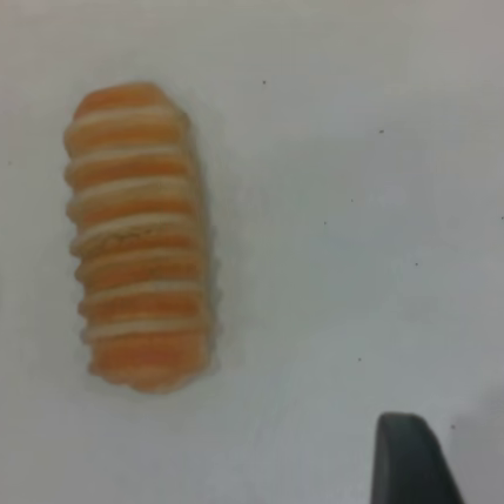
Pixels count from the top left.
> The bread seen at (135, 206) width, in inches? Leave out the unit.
2.4
